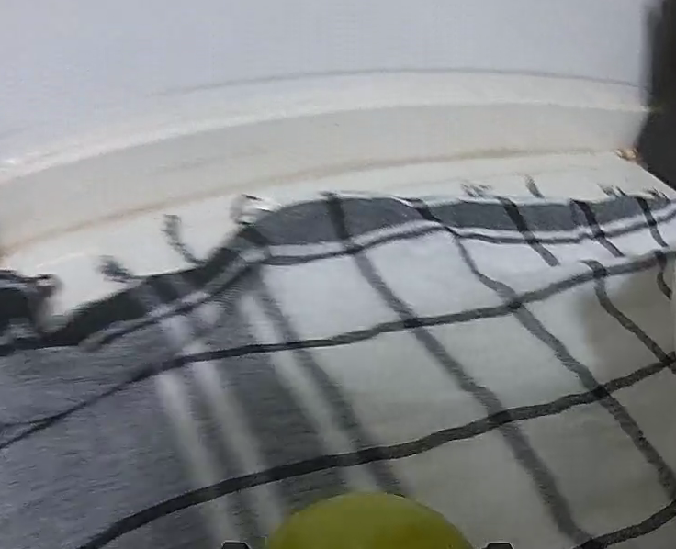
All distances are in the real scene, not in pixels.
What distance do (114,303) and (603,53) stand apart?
0.410 metres

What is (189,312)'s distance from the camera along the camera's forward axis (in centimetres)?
23.0

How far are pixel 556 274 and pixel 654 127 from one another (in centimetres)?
25.2

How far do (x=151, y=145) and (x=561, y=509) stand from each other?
268mm

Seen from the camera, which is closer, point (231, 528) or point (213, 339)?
point (231, 528)

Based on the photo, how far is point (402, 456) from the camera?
0.619ft

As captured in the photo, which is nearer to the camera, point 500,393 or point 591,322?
point 500,393

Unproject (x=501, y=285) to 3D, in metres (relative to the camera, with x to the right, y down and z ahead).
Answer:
(0.079, 0.004, 0.268)

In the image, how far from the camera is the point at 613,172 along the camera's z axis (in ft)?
1.382

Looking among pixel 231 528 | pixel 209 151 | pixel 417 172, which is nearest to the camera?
pixel 231 528

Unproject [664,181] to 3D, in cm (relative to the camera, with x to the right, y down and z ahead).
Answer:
(27.4, -9.5, 42.7)

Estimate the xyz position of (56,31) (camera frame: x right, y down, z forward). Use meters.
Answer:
(-0.143, -0.134, 0.250)

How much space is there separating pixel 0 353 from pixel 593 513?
24.2 centimetres

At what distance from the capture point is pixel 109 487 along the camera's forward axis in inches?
6.72

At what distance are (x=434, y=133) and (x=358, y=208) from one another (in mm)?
111

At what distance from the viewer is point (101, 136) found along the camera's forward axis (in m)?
0.291

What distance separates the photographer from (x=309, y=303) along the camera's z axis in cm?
25.2

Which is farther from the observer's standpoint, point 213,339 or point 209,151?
point 209,151

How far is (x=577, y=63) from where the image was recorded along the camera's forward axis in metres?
0.408

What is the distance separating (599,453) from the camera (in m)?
0.193

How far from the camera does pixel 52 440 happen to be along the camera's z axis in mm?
182

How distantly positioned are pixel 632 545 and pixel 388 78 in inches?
11.85

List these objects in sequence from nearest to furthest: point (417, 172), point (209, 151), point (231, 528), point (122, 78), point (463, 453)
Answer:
point (231, 528), point (463, 453), point (122, 78), point (209, 151), point (417, 172)
